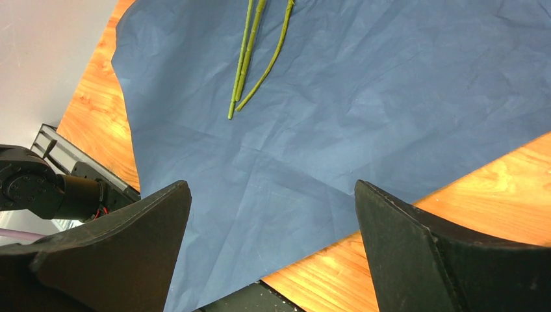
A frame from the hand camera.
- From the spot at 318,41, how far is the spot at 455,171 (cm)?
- 19.7cm.
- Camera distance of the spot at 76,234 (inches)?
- 3.1in.
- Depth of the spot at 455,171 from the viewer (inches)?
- 8.8in.
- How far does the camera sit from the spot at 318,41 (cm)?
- 31.9cm.
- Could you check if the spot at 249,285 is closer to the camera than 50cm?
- Yes.
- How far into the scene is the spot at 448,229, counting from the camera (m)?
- 0.082m.
